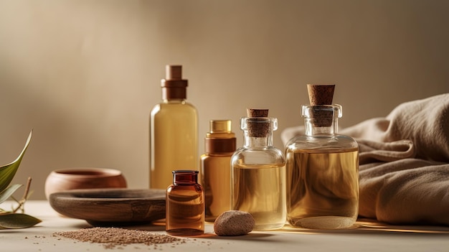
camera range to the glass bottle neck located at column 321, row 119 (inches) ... 38.2
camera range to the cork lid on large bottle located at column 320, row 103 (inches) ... 38.1
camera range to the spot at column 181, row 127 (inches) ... 43.6
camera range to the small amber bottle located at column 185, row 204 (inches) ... 36.7
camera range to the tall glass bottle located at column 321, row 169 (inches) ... 37.8
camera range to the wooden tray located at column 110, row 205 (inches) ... 38.1
